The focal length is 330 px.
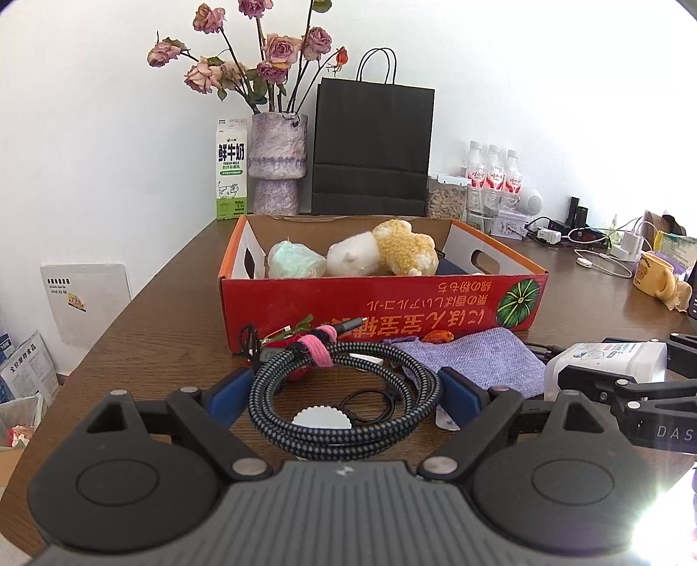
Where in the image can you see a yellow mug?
(654, 274)

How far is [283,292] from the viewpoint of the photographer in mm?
246

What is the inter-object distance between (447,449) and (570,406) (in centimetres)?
4.7

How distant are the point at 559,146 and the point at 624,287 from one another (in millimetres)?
519

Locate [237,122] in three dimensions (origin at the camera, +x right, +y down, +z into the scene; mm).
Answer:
(-246, -383, 635)

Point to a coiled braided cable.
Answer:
(343,405)

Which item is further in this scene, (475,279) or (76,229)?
(76,229)

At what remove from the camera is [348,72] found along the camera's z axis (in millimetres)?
665

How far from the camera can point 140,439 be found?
5.9cm

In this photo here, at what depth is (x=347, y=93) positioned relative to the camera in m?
0.610

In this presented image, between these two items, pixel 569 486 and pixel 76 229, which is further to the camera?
pixel 76 229

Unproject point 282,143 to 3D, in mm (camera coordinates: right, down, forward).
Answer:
(-133, -311, 625)

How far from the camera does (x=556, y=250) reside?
2.267ft

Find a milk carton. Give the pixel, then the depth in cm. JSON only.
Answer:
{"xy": [230, 170], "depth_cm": 65.9}

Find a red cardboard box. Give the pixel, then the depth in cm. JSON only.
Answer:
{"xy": [379, 304], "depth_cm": 27.0}

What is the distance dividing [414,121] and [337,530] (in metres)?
0.732

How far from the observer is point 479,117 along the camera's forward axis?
0.732m

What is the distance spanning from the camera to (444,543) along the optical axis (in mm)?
38

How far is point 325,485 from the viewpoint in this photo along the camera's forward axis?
54mm

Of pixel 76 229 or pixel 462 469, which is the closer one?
pixel 462 469

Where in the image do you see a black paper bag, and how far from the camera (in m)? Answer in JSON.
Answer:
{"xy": [370, 147], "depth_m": 0.658}

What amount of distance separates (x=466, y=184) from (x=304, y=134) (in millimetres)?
388

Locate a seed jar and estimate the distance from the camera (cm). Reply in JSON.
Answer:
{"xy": [444, 196], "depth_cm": 71.3}
